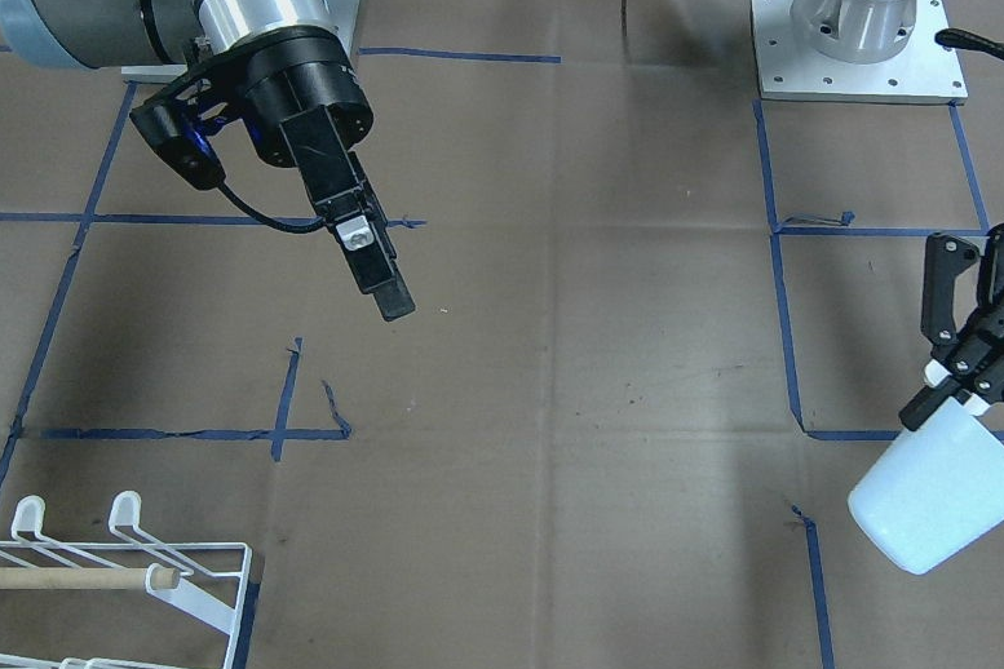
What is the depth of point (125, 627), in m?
0.747
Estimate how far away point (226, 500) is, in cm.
80.6
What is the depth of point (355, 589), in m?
0.773
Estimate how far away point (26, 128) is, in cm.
100.1
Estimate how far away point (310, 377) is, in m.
0.868
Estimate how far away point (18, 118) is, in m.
1.006
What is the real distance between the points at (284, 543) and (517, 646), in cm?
22.6
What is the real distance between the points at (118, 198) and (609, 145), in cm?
53.2
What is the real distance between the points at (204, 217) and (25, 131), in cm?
24.6
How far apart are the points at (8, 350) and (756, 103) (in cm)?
82.8
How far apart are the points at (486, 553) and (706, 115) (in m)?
0.557
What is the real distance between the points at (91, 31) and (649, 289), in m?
0.536
